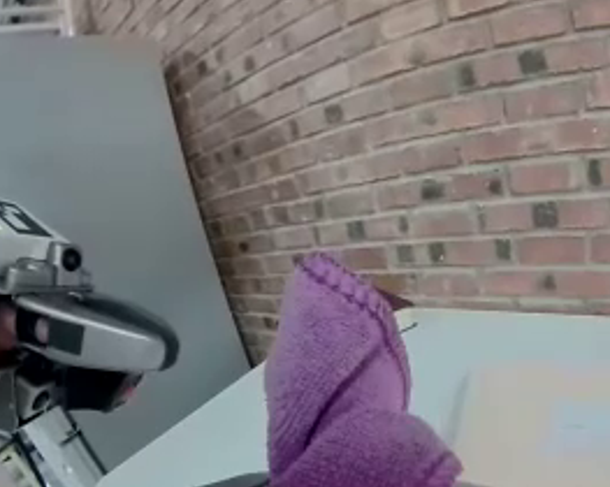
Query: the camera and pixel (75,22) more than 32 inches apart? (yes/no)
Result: yes
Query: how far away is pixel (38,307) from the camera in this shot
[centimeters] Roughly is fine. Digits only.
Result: 19
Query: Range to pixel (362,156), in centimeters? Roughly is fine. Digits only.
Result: 69
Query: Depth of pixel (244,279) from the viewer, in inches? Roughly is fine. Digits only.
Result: 41
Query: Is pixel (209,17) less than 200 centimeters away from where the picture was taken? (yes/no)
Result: yes
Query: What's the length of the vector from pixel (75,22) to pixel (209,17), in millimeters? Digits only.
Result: 826
